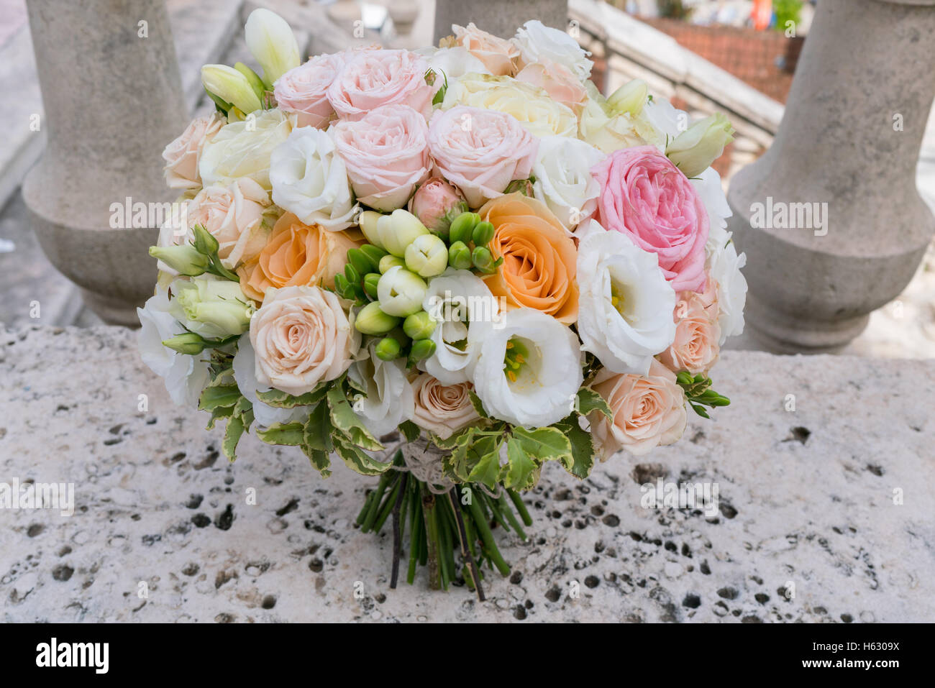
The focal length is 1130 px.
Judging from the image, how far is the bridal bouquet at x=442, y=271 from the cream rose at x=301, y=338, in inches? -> 2.7
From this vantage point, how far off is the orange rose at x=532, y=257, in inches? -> 19.7
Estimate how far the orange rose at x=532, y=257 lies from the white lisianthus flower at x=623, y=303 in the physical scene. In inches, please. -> 1.9
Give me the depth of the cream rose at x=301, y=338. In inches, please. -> 19.1
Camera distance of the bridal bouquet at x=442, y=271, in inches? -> 19.4
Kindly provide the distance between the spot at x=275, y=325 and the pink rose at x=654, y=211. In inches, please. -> 7.0
